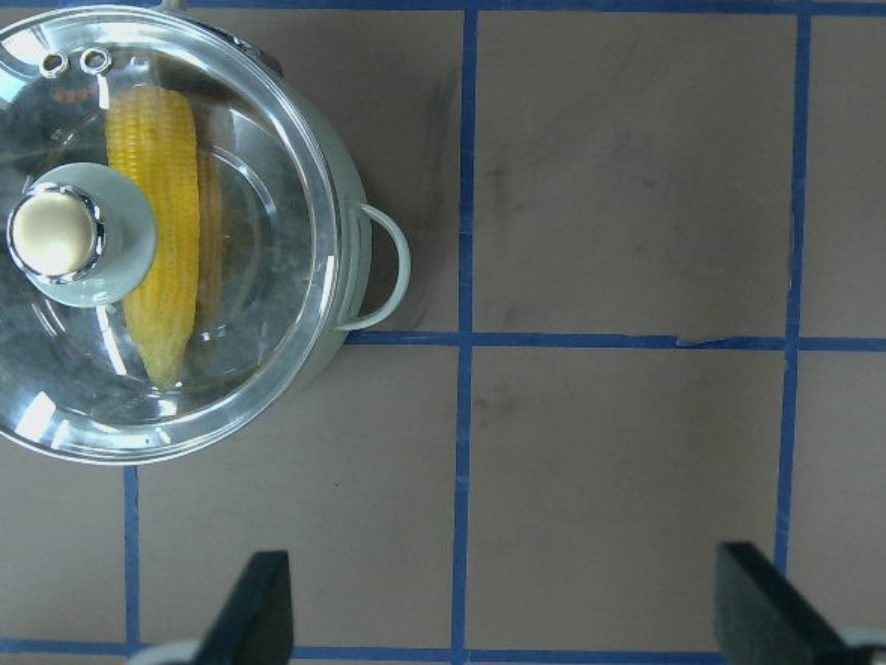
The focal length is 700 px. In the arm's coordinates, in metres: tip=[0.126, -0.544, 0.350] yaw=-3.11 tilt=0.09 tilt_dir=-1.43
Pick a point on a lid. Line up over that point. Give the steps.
Lid: pixel (149, 221)
Going straight down, the gripper lands at: (469, 380)
Error right in the picture ≈ -0.158 m
Error up in the picture ≈ 0.100 m
Picture right, in the arm's axes = (cos(yaw), sin(yaw)) = (cos(-3.11), sin(-3.11)) = (-1.000, -0.032)
Picture up, in the arm's axes = (-sin(yaw), cos(yaw)) = (0.032, -1.000)
Move = error right × picture right + error up × picture up = -0.158 × (-1.000, -0.032) + 0.100 × (0.032, -1.000) = (0.161, -0.095) m
New position = tip + move = (0.126, -0.544) + (0.161, -0.095) = (0.287, -0.639) m
Length of the move = √(0.161² + (-0.095)²) = 0.187 m
Lined up already (within 0.02 m)? 0.187 ≥ 0.02, so no
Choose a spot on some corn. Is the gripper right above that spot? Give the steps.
Corn: pixel (149, 124)
Going straight down, the gripper lands at: (469, 380)
Error right in the picture ≈ -0.186 m
Error up in the picture ≈ 0.165 m
Picture right, in the arm's axes = (cos(yaw), sin(yaw)) = (cos(-3.11), sin(-3.11)) = (-1.000, -0.032)
Picture up, in the arm's axes = (-sin(yaw), cos(yaw)) = (0.032, -1.000)
Move = error right × picture right + error up × picture up = -0.186 × (-1.000, -0.032) + 0.165 × (0.032, -1.000) = (0.191, -0.159) m
New position = tip + move = (0.126, -0.544) + (0.191, -0.159) = (0.317, -0.703) m
Length of the move = √(0.191² + (-0.159)²) = 0.249 m
Lined up (within 0.02 m)? 0.249 ≥ 0.02, so no
